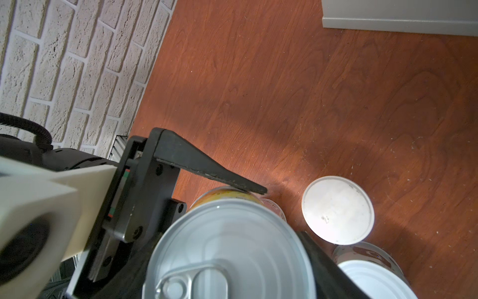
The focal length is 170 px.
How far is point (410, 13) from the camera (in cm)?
19.7
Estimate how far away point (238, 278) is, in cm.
7.2
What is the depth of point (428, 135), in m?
0.197
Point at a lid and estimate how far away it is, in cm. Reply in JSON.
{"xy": [227, 246], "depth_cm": 7.5}
